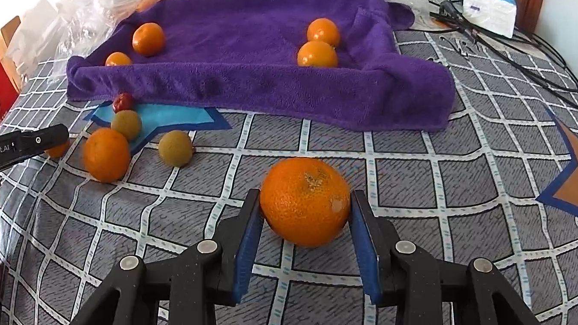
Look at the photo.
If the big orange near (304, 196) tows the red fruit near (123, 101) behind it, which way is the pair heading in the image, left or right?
Right

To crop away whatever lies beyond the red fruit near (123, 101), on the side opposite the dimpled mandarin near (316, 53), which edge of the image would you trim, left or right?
Left

